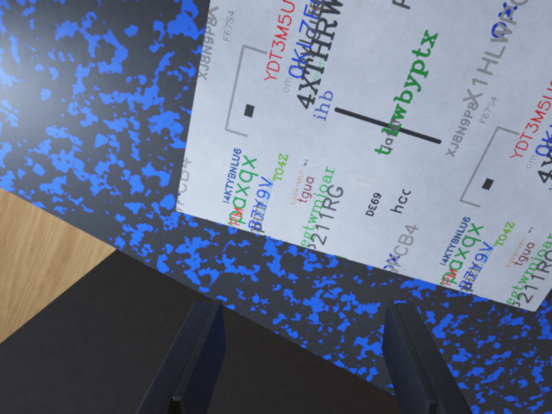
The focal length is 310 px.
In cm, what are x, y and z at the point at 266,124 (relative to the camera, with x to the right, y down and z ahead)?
(-0.4, -3.8, 14.7)

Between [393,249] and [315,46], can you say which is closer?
[315,46]

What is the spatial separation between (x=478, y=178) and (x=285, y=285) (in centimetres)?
12.5

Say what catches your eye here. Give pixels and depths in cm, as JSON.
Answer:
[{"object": "book", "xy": [423, 131], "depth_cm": 14.0}]

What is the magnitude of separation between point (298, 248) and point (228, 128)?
8.2 centimetres

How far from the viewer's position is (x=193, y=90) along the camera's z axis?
0.536 ft

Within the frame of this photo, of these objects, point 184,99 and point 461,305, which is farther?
point 461,305

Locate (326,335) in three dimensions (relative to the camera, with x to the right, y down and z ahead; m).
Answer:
(0.035, 0.088, 0.209)

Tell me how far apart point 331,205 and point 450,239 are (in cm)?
6.5

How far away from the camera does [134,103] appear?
0.169 m

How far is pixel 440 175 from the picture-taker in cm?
14.6

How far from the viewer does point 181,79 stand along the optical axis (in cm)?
16.2

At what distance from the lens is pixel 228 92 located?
5.65 inches

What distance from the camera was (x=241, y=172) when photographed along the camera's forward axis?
0.511 ft

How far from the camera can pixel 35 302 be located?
3.609 ft

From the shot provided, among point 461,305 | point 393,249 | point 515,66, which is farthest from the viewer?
point 461,305

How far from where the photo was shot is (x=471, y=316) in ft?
0.634

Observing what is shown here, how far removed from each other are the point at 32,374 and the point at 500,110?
594 mm
